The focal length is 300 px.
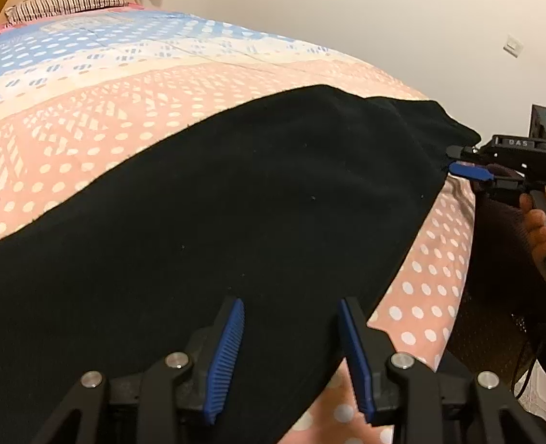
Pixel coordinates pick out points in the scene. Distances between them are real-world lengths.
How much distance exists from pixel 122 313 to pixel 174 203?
0.070 metres

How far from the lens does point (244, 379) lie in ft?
0.383

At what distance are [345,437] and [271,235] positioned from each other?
4.61 inches

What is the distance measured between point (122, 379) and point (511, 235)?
420 mm

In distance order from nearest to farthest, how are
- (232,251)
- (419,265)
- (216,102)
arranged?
(232,251) → (419,265) → (216,102)

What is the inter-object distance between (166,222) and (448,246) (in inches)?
9.70

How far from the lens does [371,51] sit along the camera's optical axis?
1352 mm

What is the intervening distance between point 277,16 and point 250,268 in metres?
2.006

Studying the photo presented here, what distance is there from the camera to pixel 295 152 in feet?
0.723

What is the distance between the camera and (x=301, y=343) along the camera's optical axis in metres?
0.134

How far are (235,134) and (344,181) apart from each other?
0.286 ft

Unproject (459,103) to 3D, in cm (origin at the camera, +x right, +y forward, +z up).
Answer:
(88.9, 118.2, 59.2)

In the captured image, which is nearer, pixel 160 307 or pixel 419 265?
pixel 160 307

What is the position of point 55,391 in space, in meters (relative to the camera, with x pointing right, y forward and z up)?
(-0.097, 0.090, -0.071)

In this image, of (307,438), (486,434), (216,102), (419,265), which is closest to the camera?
(486,434)

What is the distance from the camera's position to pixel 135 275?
0.136 meters

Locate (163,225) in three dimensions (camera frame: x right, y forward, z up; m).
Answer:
(-0.060, 0.158, -0.001)

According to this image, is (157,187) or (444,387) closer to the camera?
(444,387)

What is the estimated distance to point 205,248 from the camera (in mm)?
156

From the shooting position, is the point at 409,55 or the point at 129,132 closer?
the point at 129,132

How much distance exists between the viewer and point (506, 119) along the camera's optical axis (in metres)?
1.070

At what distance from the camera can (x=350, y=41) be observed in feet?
4.610

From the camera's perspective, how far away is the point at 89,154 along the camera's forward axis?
215mm
